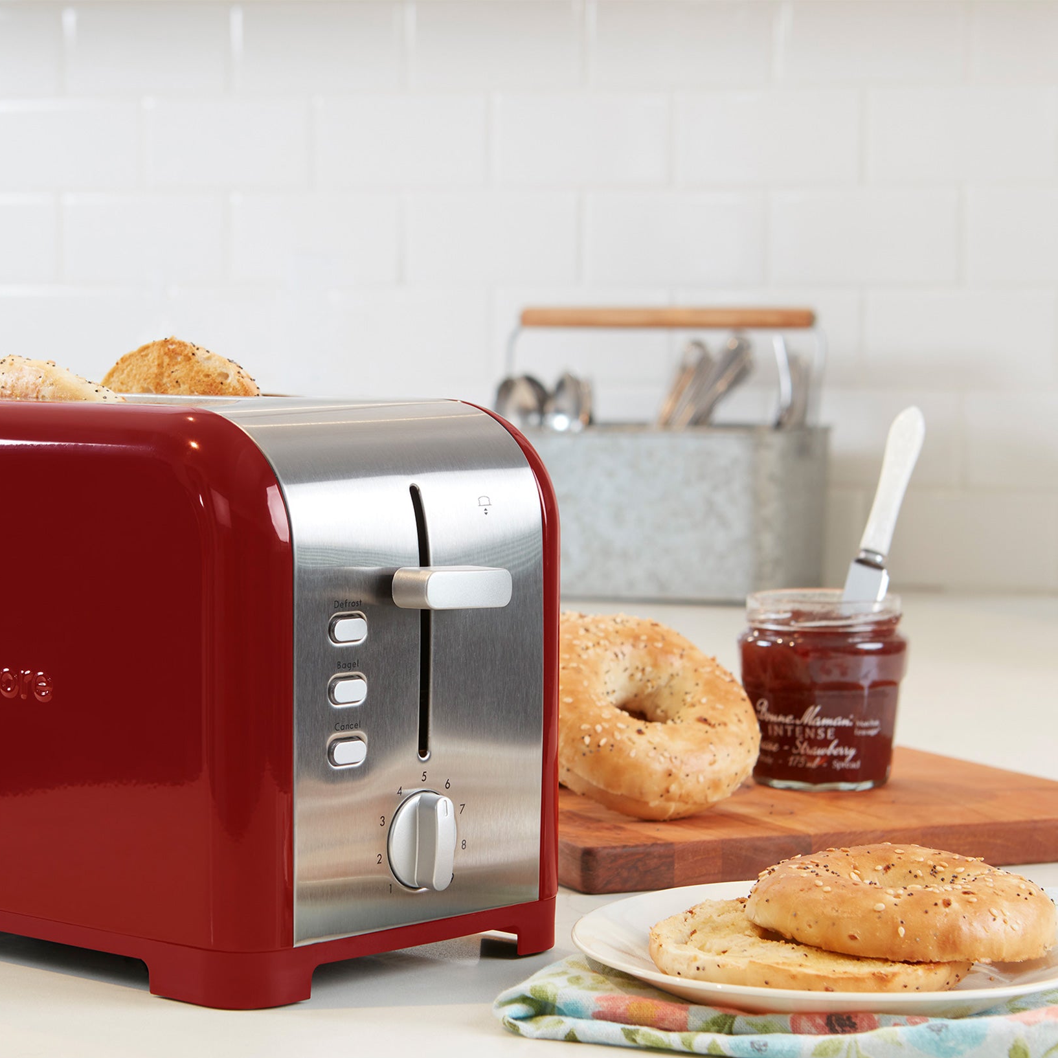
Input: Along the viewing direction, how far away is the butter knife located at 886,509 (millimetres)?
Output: The butter knife located at 886,509 appears at a camera distance of 1327 millimetres.
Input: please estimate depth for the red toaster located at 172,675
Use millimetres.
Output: The camera is separated from the red toaster located at 172,675 by 1002 millimetres.
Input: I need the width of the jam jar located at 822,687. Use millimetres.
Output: The span of the jam jar located at 822,687 from edge to edge is 69 millimetres.
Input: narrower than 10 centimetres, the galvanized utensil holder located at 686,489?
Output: no
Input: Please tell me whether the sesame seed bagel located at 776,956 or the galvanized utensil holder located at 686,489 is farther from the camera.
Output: Out of the sesame seed bagel located at 776,956 and the galvanized utensil holder located at 686,489, the one further from the camera is the galvanized utensil holder.
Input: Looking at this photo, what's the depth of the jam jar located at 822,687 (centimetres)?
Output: From the viewpoint of this photo, the jam jar located at 822,687 is 129.9 centimetres away.
